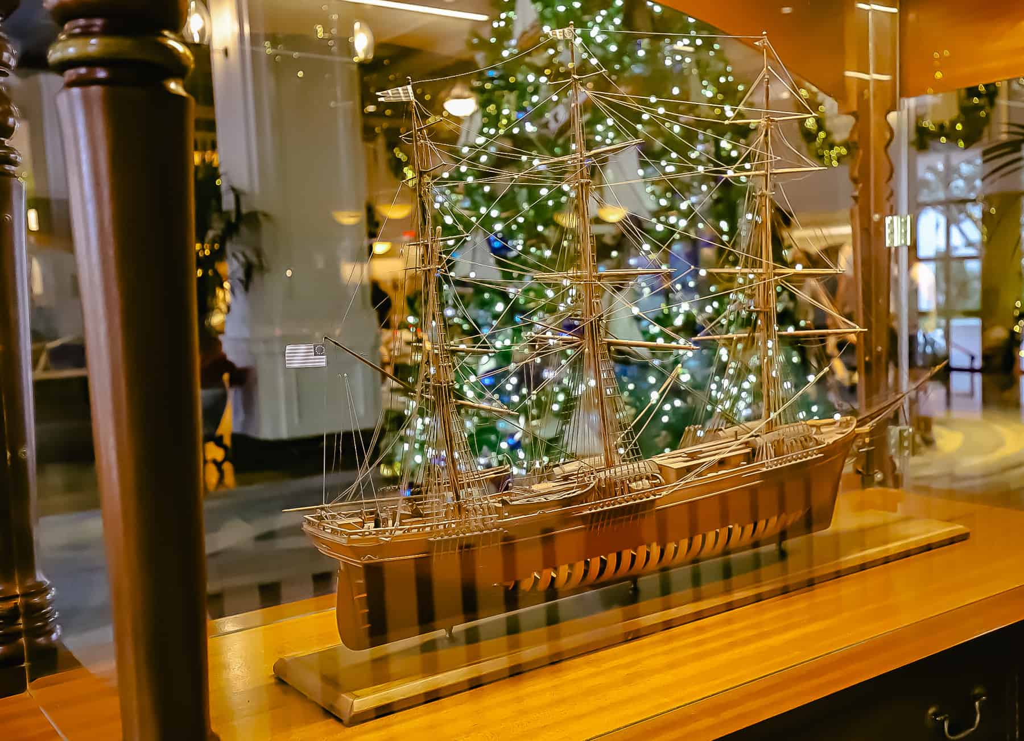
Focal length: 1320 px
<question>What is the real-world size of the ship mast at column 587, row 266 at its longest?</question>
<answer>around 0.66 meters</answer>
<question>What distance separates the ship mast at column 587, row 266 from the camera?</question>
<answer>The depth is 1.98 meters.</answer>
